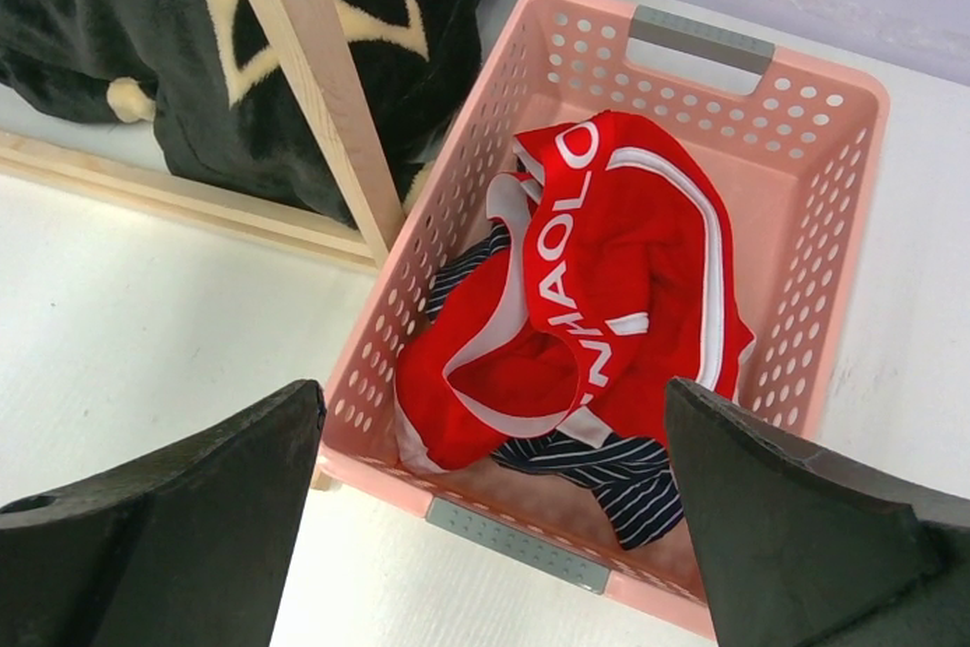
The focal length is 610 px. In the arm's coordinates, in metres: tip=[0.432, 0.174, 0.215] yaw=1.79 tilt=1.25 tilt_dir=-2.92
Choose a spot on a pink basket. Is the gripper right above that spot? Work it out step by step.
Pink basket: pixel (784, 141)
Where the gripper would land: (494, 478)
Error right in the picture ≈ 0.179 m
Error up in the picture ≈ 0.198 m
Picture right, in the arm's axes = (cos(yaw), sin(yaw)) = (cos(1.79), sin(1.79)) = (-0.217, 0.976)
Picture up, in the arm's axes = (-sin(yaw), cos(yaw)) = (-0.976, -0.217)
Move = error right * picture right + error up * picture up = 0.179 * (-0.217, 0.976) + 0.198 * (-0.976, -0.217) = (-0.232, 0.132) m
Target = tip + move = (0.432, 0.174) + (-0.232, 0.132) = (0.200, 0.306) m
Length of the move = sqrt((-0.232)^2 + 0.132^2) = 0.267 m
Lined up (within 0.02 m)? 0.267 >= 0.02, so no
